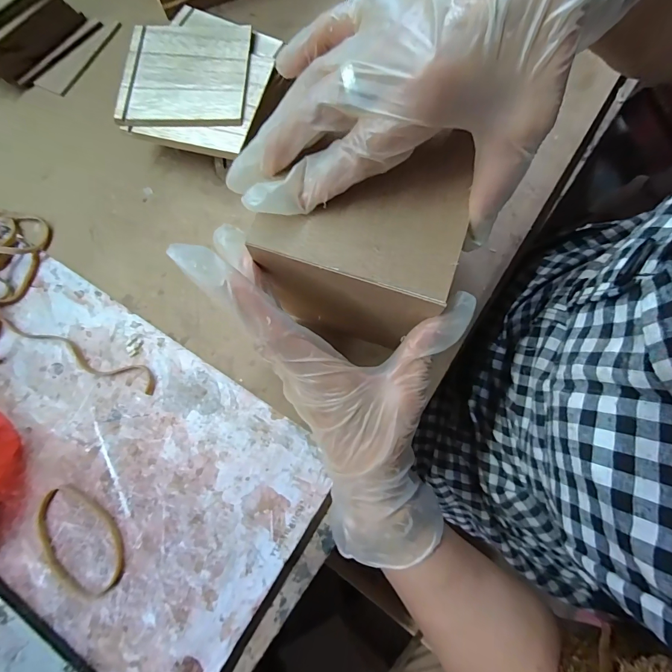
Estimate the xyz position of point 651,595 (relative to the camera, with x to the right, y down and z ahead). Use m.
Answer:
(0.123, 0.101, 0.138)

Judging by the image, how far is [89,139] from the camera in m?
0.346

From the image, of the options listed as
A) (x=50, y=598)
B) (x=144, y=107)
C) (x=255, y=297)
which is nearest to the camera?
(x=255, y=297)

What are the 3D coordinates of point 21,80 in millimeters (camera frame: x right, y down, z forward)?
(-310, -251, 351)

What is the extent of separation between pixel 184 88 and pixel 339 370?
11.37 inches

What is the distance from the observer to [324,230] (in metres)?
0.188

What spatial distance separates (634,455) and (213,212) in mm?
334

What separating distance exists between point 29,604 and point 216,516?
14.2 centimetres

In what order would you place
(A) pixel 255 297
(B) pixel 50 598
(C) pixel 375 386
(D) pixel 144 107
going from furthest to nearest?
(D) pixel 144 107, (B) pixel 50 598, (C) pixel 375 386, (A) pixel 255 297

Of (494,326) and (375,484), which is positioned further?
(494,326)

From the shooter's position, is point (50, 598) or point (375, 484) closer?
point (375, 484)

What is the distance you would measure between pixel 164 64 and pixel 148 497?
1.183 feet

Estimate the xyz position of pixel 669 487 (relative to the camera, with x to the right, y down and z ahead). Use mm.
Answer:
(134, 61, 143)

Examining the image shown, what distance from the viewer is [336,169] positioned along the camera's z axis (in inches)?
6.69

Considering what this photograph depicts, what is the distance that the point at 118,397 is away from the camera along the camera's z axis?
281 mm

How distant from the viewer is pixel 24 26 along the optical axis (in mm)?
337

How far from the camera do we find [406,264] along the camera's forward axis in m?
0.184

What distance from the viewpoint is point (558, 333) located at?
0.850ft

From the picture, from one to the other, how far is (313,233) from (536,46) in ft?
0.385

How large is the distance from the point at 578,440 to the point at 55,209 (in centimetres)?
43.0

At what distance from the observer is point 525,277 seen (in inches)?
13.73

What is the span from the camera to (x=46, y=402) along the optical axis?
278mm

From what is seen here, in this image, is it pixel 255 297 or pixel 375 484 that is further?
pixel 375 484
